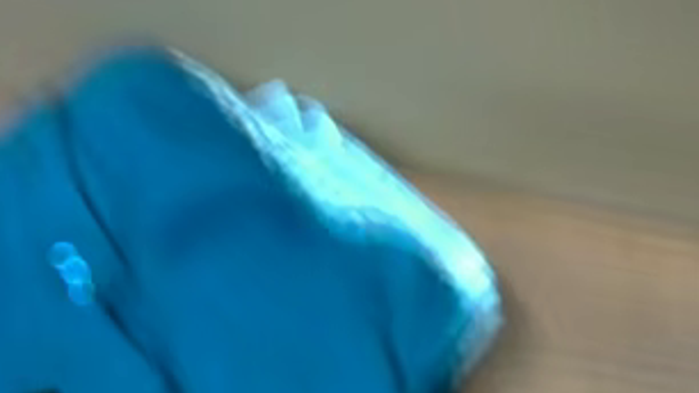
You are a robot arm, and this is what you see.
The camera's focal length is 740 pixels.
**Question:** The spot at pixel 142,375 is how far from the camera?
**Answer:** about 31.6 centimeters

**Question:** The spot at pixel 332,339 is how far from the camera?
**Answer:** about 32.0 centimeters

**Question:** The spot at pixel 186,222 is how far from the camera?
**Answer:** about 33.7 centimeters

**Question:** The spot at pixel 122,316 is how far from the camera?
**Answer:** about 32.9 centimeters

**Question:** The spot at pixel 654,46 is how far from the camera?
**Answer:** about 29.5 centimeters

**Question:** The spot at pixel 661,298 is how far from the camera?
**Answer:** about 42.8 centimeters

